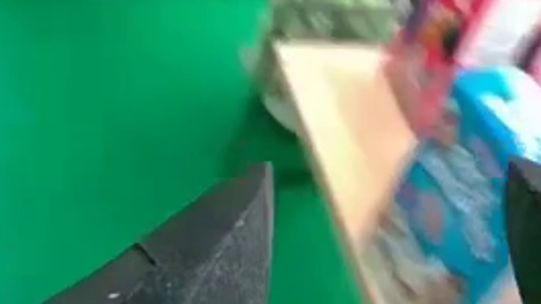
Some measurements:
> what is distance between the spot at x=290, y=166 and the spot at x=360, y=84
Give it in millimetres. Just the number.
158
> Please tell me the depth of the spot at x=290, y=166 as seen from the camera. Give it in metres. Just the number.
0.591
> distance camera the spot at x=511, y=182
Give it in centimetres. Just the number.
10.1
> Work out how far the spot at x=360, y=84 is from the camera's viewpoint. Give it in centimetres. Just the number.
45.0
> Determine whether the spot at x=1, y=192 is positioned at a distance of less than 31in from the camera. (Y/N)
Y
